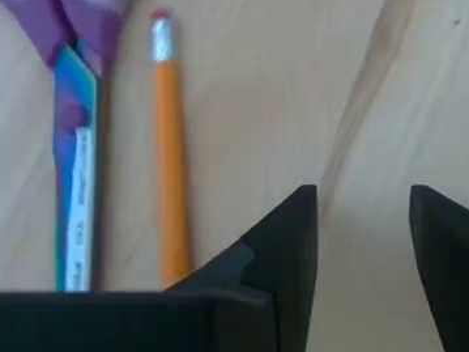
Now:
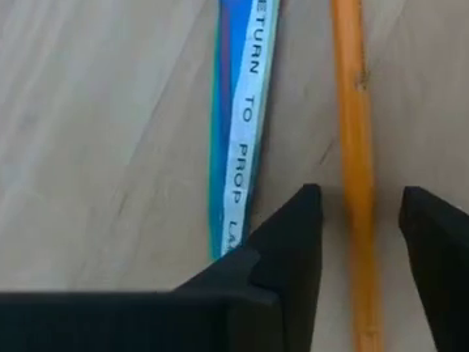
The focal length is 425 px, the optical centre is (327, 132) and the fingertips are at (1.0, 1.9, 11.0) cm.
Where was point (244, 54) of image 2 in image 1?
[73, 189]
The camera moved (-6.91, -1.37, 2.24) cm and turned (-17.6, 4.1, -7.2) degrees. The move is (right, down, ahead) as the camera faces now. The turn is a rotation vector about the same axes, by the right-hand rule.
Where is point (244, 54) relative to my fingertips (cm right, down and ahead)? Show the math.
In image 1: (73, 189)
Lens distortion: small
Without the rotation = (73, 189) rotated by (17.6, -4.1, 7.2) degrees = (27, 20)
Shift in x = 27 - 244 = -217 px
Pixels from centre = 27 - 327 = -300 px
Depth = (focal length * move right - pixels from centre * move ahead) / shift = (425 * (-6.91) - (-300) * 2.24) / (-217) = (-2936.75 - (-672)) / (-217) = -2264.75 / (-217) = 10.4 cm
Right of the camera = (x - centre x) * depth / focal length = (244 - 327) * 10.4 / 425 = -2.0 cm
Down from the camera = (y - centre y) * depth / focal length = (54 - 132) * 10.4 / 425 = -1.9 cm
From the fingertips = (right, down, depth) - fingertips = (-2.0, -1.9, 10.4) - (1.0, 1.9, 11.0) = (-3.0, -3.8, -0.6) cm
Between the fingers? no
